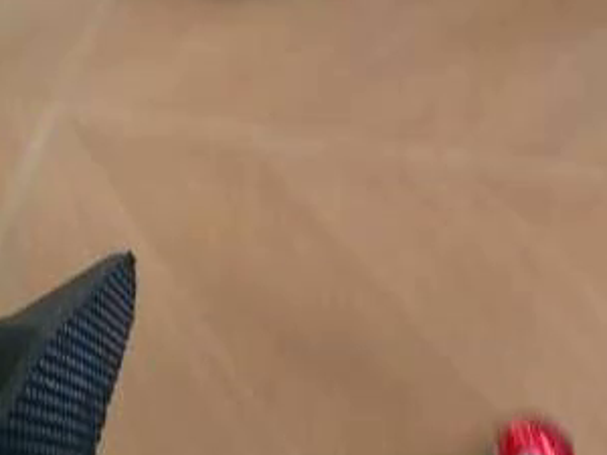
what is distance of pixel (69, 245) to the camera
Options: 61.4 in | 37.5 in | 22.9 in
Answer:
22.9 in
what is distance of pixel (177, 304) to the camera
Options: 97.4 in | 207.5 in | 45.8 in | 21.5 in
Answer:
21.5 in
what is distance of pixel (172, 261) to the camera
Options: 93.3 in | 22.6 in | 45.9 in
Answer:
22.6 in
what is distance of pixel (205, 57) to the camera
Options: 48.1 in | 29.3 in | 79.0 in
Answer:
29.3 in
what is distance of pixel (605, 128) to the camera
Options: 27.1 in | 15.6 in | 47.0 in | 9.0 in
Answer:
27.1 in
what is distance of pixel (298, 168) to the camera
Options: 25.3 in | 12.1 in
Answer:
25.3 in
